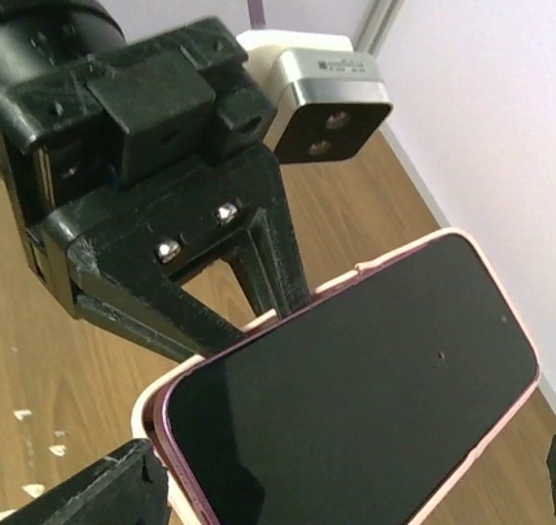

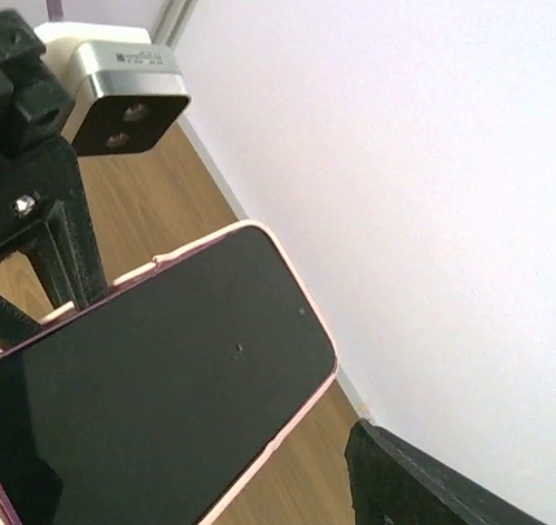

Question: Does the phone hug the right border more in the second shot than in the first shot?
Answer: No

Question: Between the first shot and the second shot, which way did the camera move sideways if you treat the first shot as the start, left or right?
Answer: Right

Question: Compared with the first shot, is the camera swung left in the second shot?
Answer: No

